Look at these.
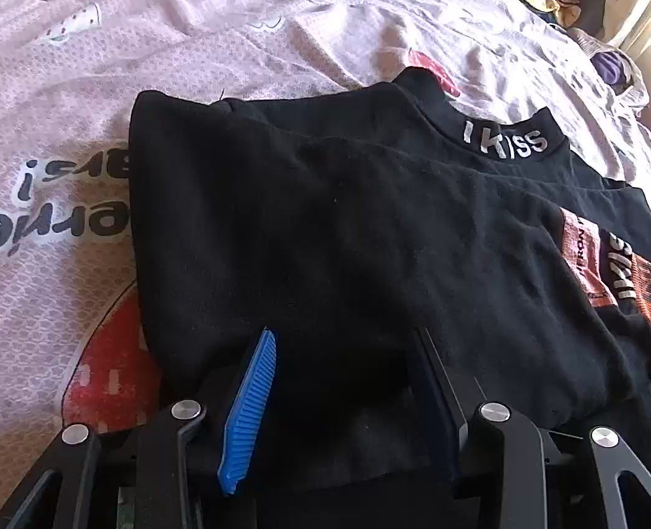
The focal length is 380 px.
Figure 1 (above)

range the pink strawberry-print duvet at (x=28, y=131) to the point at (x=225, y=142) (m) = 0.116
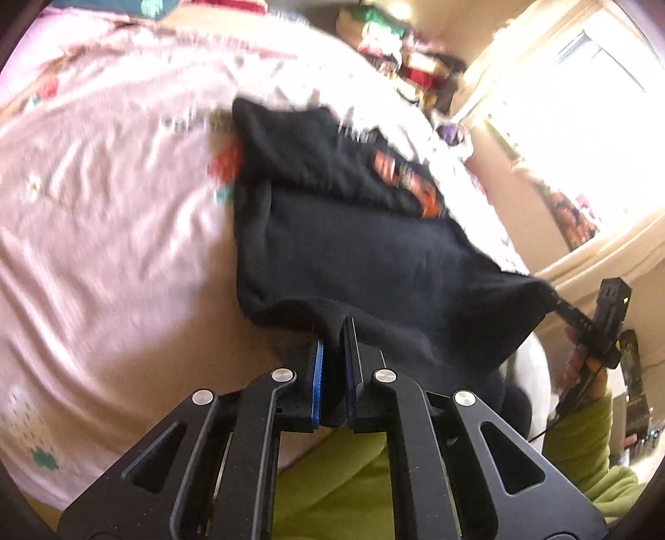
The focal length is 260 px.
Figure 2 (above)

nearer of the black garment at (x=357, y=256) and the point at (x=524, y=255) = black garment at (x=357, y=256)
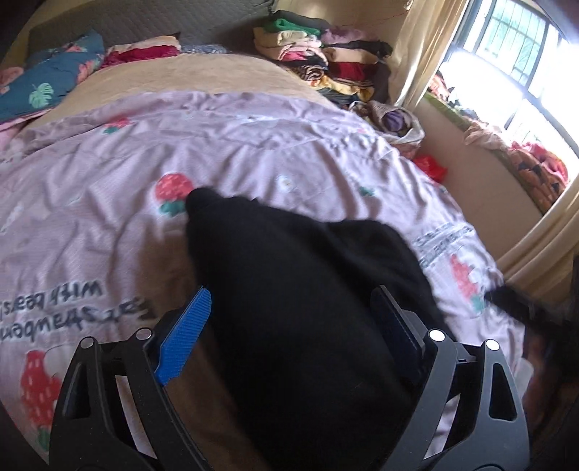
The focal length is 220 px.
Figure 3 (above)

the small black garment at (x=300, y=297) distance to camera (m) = 0.138
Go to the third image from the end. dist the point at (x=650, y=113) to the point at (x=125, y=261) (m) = 1.996
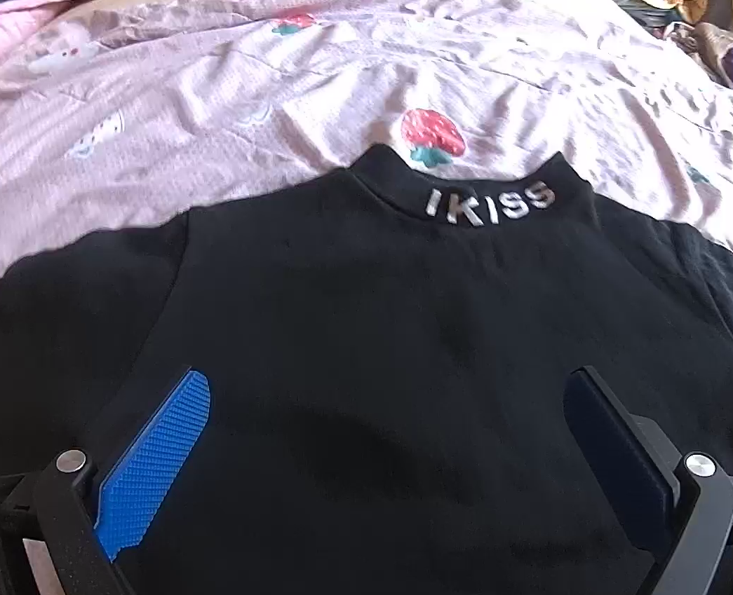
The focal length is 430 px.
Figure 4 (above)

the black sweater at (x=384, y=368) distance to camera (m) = 0.205
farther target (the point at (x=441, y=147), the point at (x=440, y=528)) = point at (x=441, y=147)
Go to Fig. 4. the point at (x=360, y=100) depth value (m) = 0.344
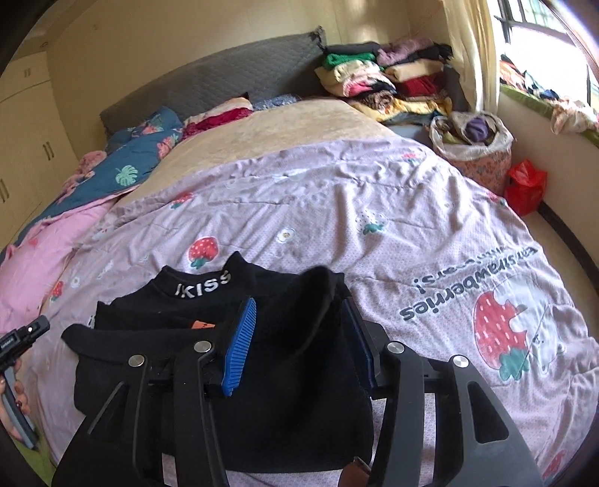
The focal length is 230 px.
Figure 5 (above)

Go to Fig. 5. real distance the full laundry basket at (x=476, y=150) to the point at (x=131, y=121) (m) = 2.590
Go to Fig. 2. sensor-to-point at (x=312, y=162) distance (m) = 0.283
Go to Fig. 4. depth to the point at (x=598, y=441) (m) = 0.089
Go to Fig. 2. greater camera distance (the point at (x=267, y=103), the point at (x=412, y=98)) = point at (x=412, y=98)
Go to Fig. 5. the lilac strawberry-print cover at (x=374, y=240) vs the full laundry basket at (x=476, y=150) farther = full laundry basket
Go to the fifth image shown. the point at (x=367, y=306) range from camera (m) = 0.246
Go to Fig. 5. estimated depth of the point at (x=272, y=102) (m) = 1.482
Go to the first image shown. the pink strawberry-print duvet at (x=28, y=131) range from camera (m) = 0.143
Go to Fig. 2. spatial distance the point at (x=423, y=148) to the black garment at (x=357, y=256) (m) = 0.564
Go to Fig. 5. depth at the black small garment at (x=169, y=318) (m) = 0.260
